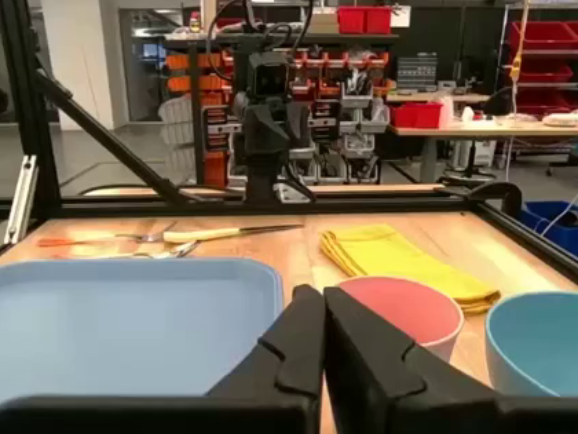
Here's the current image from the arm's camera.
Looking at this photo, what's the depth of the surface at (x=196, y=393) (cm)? 35 cm
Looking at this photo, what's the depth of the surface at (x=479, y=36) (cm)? 379 cm
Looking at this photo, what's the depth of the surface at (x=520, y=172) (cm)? 396 cm
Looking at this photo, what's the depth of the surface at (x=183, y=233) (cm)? 66 cm
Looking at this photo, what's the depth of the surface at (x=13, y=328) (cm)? 44 cm
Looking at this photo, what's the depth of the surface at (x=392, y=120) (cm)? 244 cm
